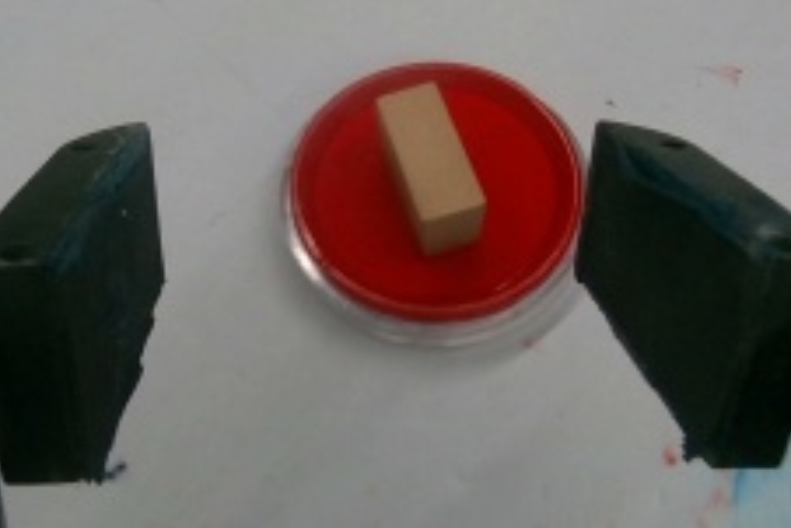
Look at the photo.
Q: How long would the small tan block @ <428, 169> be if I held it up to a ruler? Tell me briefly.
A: around 39 mm
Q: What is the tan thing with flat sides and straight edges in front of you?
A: It is a rectangular block.
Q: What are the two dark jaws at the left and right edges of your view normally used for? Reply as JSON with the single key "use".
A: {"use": "gripping and holding objects"}
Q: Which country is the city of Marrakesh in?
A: Marrakesh is in Morocco.
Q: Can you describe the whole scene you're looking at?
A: I'm looking down at a pale surface with a few coloured smudges on it. A round red item with a clear rim sits near the middle, with a tan rectangular block on it. My two dark gripper fingers are visible at the left and right sides.
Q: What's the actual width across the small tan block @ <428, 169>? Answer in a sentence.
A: It measures about 17 mm.
